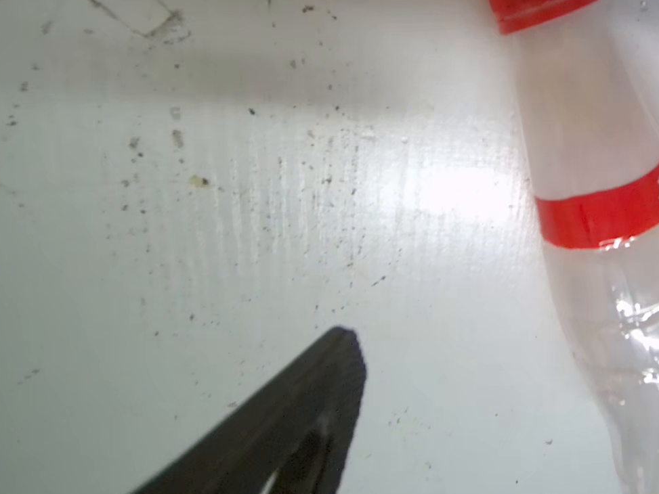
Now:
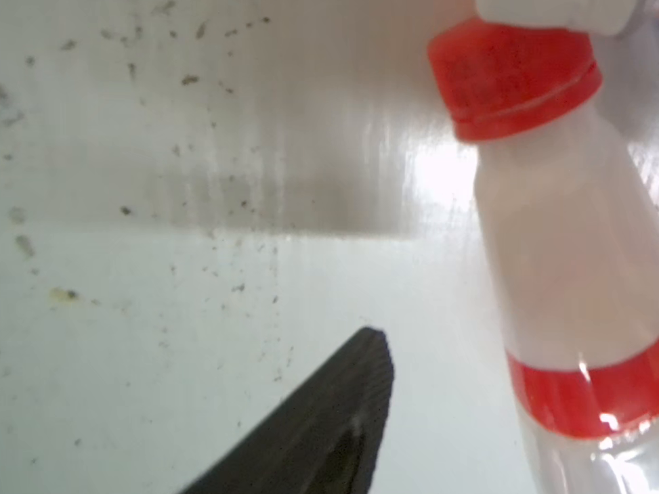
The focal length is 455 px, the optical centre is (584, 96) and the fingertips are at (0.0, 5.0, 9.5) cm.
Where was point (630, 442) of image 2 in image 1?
[626, 249]
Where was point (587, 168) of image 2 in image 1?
[592, 50]
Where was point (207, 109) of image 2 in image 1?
[317, 32]
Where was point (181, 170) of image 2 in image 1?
[294, 79]
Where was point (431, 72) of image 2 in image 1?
out of view
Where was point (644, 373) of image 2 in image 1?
[637, 197]
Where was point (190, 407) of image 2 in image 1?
[281, 288]
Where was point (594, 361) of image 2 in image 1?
[598, 186]
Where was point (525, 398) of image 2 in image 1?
[546, 229]
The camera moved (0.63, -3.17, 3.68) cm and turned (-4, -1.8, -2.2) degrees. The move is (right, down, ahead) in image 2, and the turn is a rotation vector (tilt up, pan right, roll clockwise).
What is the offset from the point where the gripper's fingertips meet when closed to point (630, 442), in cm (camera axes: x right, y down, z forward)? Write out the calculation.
Same point in image 1: (626, 249)
Lens distortion: small
Without the rotation = (626, 249) rotated by (4, 1.8, 2.2) degrees = (634, 217)
Shift in y = 217 − 442 = -225 px
Pixels from centre = 217 − 96 = 121 px
Depth = (focal length × move down − pixels from centre × move ahead) ÷ shift = (455 × (-3.17) − 121 × 3.68) ÷ (-225) = (-1442.35 − 445.28) ÷ (-225) = -1887.63 ÷ (-225) = 8.4 cm
Right of the camera ≈ 0.8 cm
Down from the camera ≈ 6.0 cm
From the fingertips = (right, down, depth) − fingertips = (0.8, 6.0, 8.4) − (0.0, 5.0, 9.5) = (0.8, 1.0, -1.1) cm
Between the fingers? yes
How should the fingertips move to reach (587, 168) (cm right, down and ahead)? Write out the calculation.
Same point in image 1: (592, 50)
Lens distortion: small
Without the rotation = (592, 50) rotated by (4, 1.8, 2.2) degrees = (609, 18)
Shift in y = 18 − 168 = -150 px
Pixels from centre = 18 − 96 = -78 px
Depth = (focal length × move down − pixels from centre × move ahead) ÷ shift = (455 × (-3.17) − (-78) × 3.68) ÷ (-150) = (-1442.35 − (-287.04)) ÷ (-150) = -1155.31 ÷ (-150) = 7.7 cm
Right of the camera = (x − centre x) × depth ÷ focal length = (587 − 584) × 7.7 ÷ 455 = 0.1 cm
Down from the camera = (y − centre y) × depth ÷ focal length = (168 − 96) × 7.7 ÷ 455 = 1.2 cm
From the fingertips = (right, down, depth) − fingertips = (0.1, 1.2, 7.7) − (0.0, 5.0, 9.5) = (0.1, -3.8, -1.8) cm
Between the fingers? no
